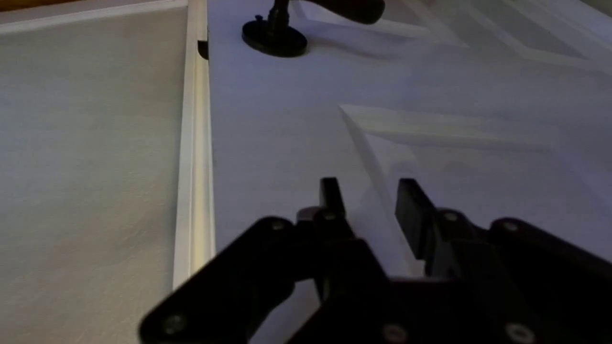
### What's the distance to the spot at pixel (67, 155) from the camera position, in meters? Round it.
0.56

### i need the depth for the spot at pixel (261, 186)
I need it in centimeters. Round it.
22

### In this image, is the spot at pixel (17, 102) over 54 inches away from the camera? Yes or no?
No.

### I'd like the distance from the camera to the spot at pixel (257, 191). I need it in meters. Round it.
0.21

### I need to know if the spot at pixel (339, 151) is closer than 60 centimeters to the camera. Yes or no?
Yes.

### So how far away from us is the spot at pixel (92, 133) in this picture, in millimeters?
605

